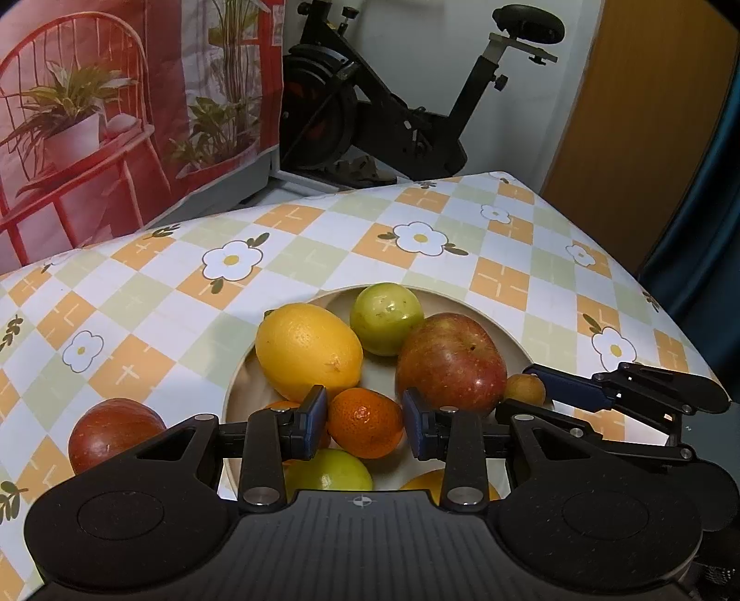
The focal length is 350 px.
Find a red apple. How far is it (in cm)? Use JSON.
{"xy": [448, 358], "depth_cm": 16.6}
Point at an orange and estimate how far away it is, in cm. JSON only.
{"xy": [366, 422], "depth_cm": 13.7}
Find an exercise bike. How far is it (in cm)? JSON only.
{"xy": [324, 119], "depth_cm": 107.6}
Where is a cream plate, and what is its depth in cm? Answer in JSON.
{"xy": [250, 393], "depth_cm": 19.0}
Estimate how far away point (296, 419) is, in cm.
10.7
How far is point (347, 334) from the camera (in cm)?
18.4
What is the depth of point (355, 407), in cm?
14.0
